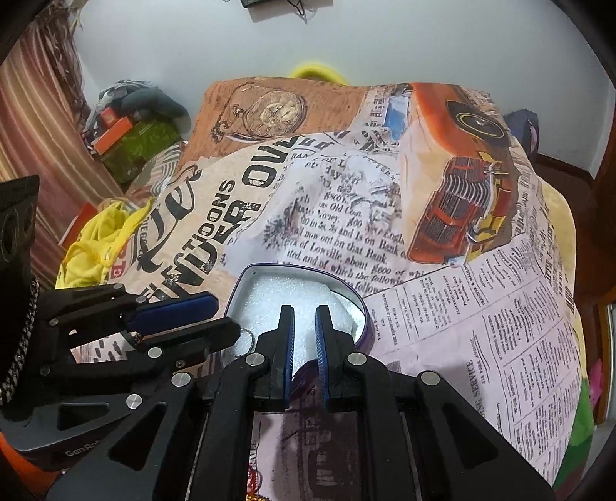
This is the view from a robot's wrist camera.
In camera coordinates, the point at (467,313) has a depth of 13.5 centimetres.
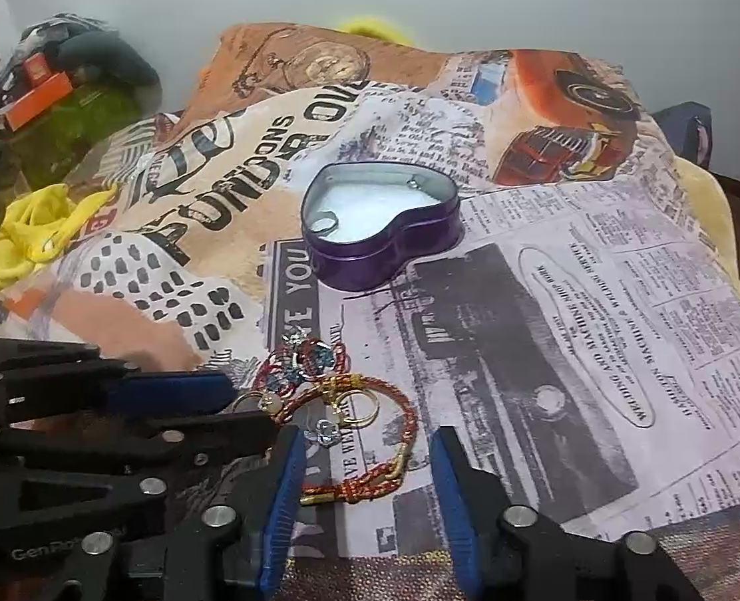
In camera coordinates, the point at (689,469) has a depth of 11.7 centimetres.
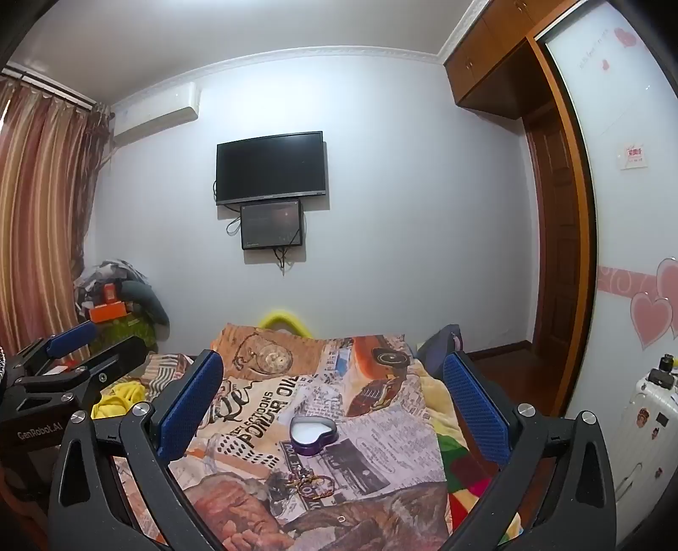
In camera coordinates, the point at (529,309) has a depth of 177.4 centimetres.
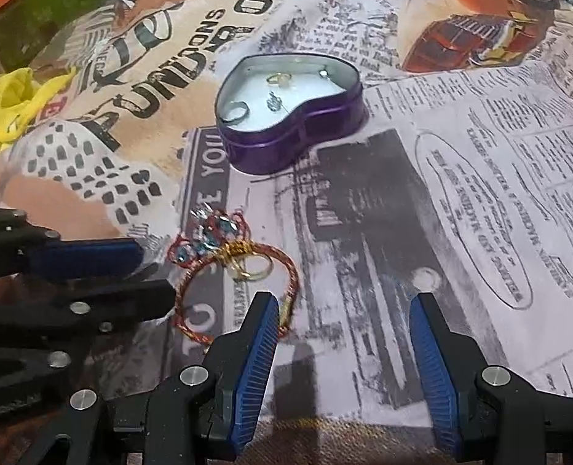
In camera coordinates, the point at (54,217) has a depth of 19.8 centimetres.
